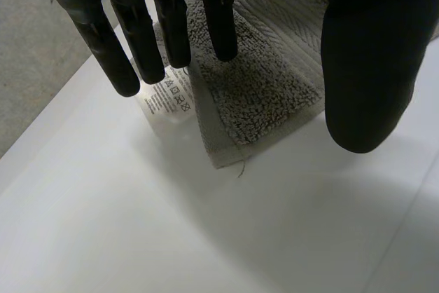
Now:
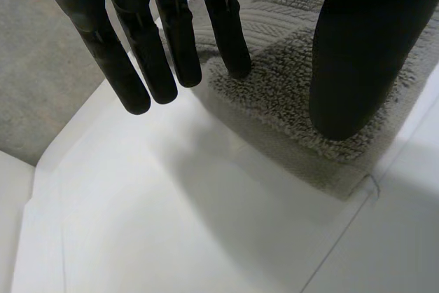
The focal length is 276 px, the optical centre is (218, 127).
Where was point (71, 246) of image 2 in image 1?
out of view
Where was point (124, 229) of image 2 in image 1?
out of view
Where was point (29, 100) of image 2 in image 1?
out of view
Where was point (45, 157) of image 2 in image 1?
out of view
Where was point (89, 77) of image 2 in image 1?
[30, 101]
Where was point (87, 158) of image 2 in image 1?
[20, 209]
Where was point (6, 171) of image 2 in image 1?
out of view
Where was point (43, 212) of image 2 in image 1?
out of view
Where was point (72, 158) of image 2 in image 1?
[4, 205]
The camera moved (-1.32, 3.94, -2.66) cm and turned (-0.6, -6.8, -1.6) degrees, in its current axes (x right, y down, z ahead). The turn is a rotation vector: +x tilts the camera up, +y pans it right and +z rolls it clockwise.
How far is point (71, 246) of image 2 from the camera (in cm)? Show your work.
In image 1: out of view, so can't triangulate
Depth by eye ≈ 23.2 cm
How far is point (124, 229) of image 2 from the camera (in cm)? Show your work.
In image 1: out of view, so can't triangulate
Depth by eye ≈ 19.6 cm
